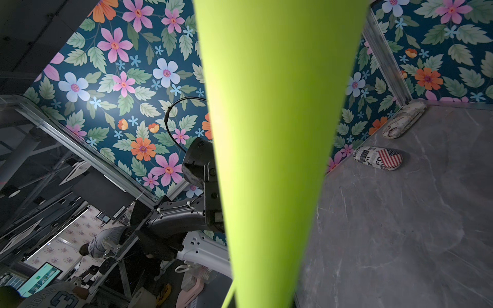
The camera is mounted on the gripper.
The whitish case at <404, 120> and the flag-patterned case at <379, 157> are 158mm apart.
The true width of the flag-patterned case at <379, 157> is 67mm.
